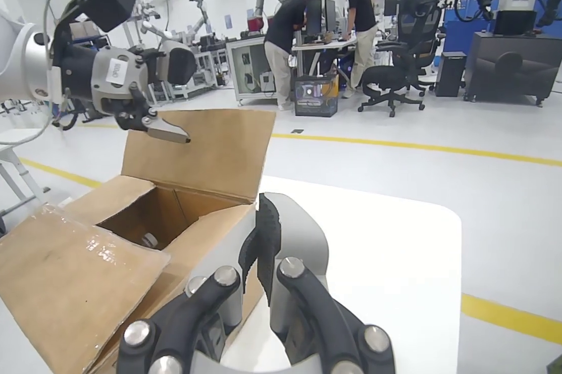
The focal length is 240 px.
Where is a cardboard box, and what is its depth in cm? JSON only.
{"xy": [74, 273], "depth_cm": 24.7}
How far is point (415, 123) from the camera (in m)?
2.35
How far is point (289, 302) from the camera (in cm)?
8.4
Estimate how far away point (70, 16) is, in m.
0.21
